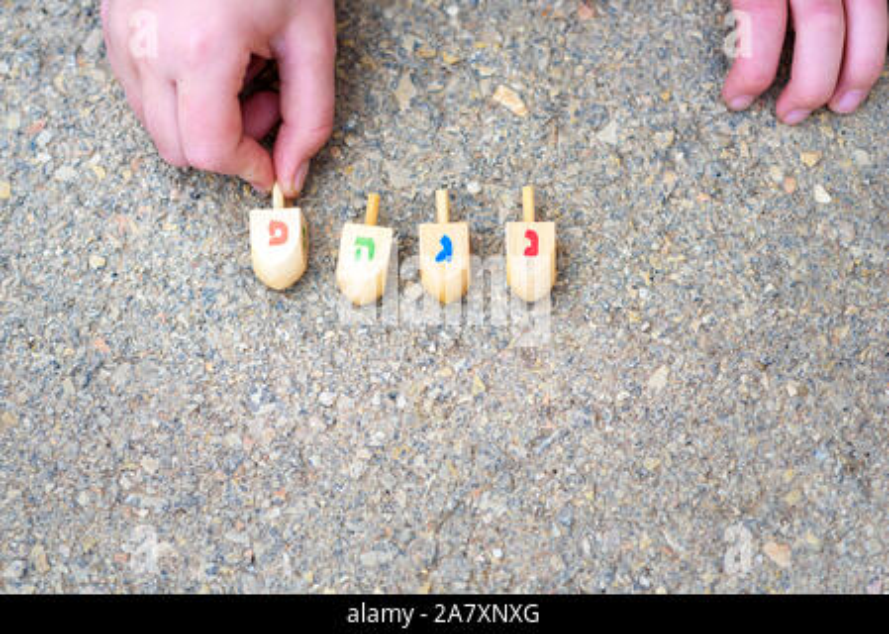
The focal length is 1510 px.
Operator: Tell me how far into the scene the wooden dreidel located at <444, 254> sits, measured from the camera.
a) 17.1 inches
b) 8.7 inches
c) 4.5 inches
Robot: a
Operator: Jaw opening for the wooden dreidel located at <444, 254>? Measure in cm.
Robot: 1.4 centimeters.
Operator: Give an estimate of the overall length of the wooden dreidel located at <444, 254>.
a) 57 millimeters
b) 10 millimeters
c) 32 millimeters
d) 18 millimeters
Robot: c
